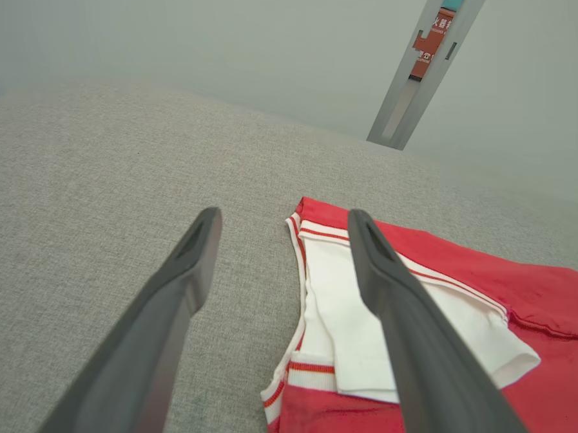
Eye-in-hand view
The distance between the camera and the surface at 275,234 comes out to 25.8 cm.
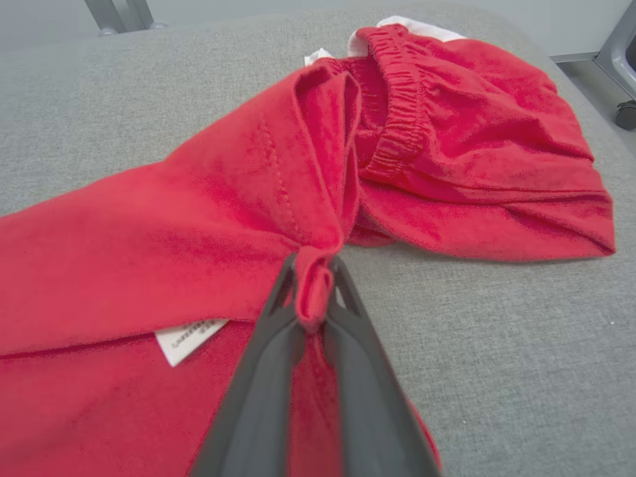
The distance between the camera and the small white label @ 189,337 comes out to 14.0 cm.
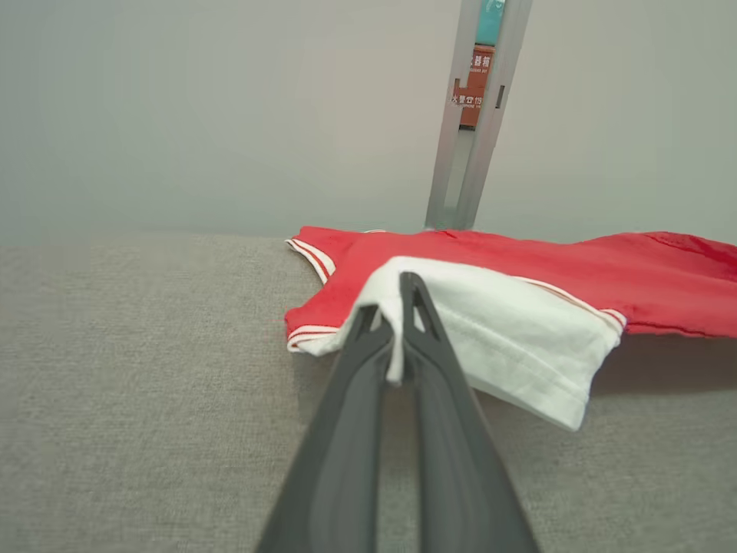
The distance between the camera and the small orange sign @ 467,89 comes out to 57.2 cm.
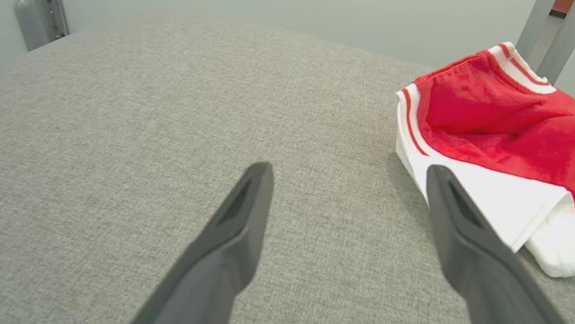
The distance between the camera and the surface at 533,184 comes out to 21.8 cm.
